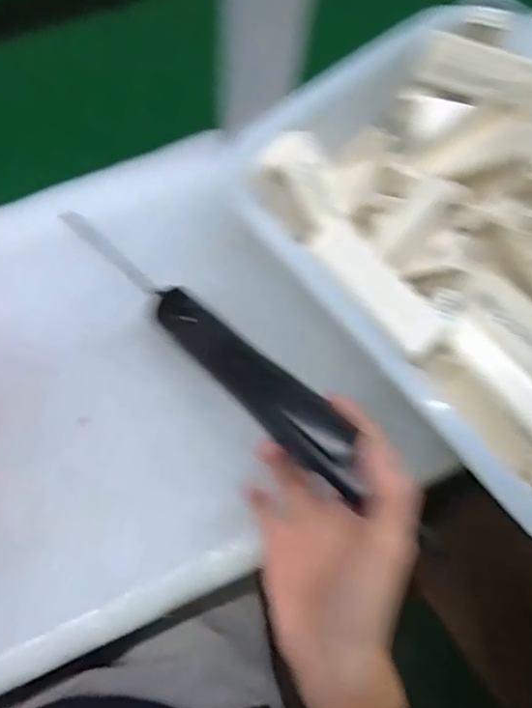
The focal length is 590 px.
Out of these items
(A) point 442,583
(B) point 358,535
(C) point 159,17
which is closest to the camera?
(B) point 358,535

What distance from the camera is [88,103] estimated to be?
61.0 cm

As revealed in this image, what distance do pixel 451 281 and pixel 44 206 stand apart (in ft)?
1.034

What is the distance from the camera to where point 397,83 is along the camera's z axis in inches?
17.76

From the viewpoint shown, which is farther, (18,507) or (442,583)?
(442,583)

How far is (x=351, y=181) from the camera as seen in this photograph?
42.3 cm

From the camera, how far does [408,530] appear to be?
1.010ft

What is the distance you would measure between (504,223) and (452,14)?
0.583 feet

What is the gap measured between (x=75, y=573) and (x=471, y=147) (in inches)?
15.83

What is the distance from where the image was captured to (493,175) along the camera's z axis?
1.319 feet

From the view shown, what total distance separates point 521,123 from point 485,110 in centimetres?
2.7

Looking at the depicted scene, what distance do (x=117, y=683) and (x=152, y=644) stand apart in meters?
0.043

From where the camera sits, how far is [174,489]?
423 mm

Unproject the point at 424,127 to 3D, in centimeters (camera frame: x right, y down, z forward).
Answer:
(11.4, -16.5, 44.0)

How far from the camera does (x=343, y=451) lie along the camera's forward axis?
32.9cm

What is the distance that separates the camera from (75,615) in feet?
1.281

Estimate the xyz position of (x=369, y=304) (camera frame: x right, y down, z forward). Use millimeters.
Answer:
(63, -30, 373)

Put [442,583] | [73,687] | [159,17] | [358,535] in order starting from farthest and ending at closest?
[442,583] → [159,17] → [73,687] → [358,535]

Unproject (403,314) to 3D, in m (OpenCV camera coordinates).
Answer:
(0.081, -0.024, 0.361)

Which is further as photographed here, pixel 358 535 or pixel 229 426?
pixel 229 426

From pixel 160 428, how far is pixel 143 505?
0.183 ft

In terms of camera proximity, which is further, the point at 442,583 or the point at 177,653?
the point at 442,583

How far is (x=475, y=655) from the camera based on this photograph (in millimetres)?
945
